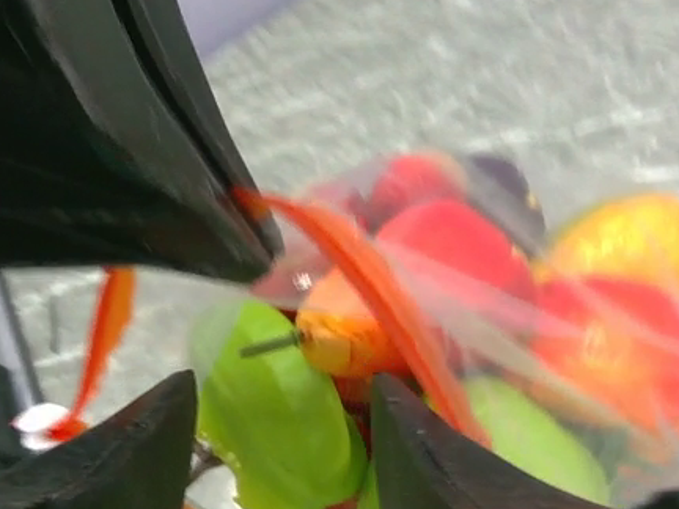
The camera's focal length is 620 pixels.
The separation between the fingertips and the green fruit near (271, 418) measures 2.0 inches.
